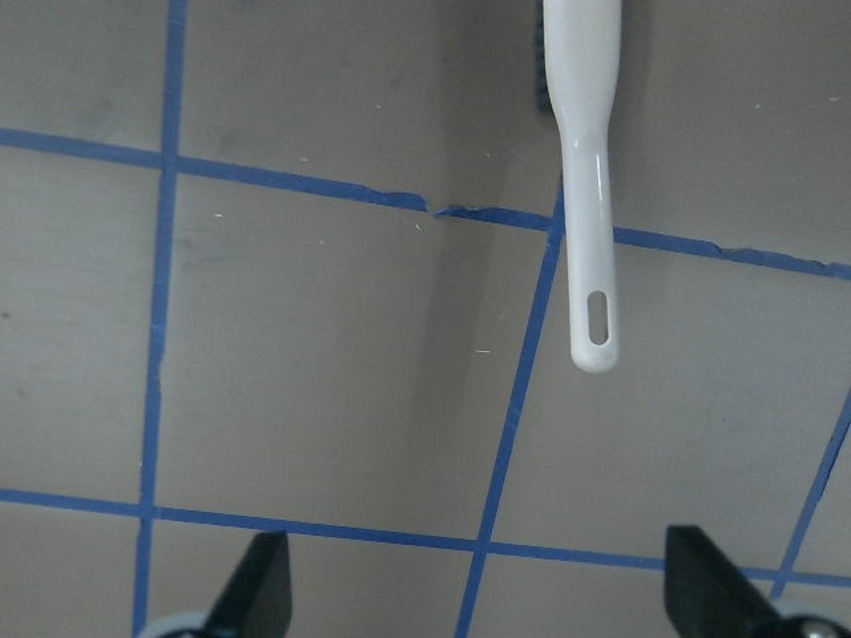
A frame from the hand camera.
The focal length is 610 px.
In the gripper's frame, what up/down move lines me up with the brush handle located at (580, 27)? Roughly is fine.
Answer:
0.19 m up
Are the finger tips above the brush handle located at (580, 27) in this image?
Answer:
No
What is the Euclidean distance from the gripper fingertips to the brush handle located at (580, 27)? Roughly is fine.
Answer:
Approx. 0.26 m
